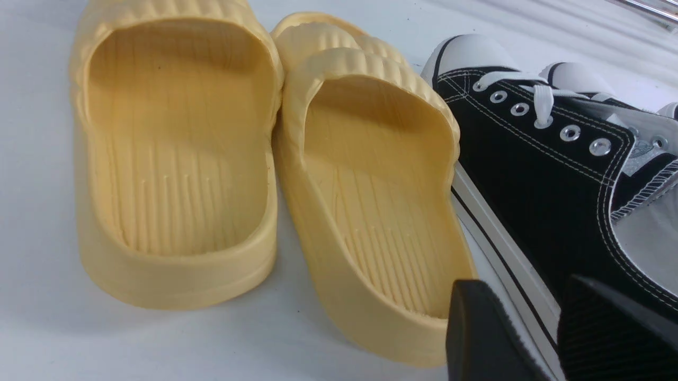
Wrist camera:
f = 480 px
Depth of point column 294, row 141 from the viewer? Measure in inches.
9.5 in
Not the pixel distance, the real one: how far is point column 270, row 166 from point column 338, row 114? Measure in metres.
0.074 m
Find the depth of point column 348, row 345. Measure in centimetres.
21.3 cm
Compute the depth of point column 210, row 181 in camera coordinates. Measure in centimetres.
22.3 cm
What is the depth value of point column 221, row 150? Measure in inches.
9.4 in
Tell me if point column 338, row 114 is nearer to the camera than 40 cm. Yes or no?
yes
